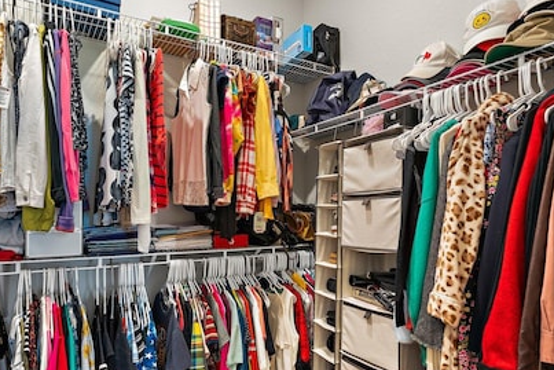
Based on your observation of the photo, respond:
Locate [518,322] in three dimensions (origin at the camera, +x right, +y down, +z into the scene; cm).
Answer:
(58, 35, 94)

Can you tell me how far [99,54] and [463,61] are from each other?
148 cm

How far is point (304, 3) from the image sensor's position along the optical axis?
275 cm

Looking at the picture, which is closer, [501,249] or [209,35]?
[501,249]

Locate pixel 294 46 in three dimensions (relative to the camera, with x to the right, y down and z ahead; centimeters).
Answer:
(8, -83, 226)

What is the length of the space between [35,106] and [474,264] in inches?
61.2

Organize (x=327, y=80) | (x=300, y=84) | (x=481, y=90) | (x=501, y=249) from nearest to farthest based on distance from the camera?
1. (x=501, y=249)
2. (x=481, y=90)
3. (x=327, y=80)
4. (x=300, y=84)

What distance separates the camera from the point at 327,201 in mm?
1947

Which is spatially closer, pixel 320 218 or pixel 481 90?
pixel 481 90

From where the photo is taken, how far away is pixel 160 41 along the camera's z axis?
1.84m

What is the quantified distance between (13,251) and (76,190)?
0.46 m

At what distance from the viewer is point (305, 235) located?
2198mm

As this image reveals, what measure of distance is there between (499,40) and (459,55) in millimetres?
306

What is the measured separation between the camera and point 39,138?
1192 millimetres

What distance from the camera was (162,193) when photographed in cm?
154

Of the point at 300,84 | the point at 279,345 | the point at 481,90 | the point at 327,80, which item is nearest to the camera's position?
the point at 481,90

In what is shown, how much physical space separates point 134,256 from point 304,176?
131cm

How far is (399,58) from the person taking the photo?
2.11 meters

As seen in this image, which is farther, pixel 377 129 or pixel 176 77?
pixel 176 77

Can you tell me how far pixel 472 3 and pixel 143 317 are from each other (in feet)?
6.74

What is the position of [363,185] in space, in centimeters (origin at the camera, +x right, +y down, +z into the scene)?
(36, 1, 164)

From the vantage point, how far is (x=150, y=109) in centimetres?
158

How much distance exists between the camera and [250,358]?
5.43 feet
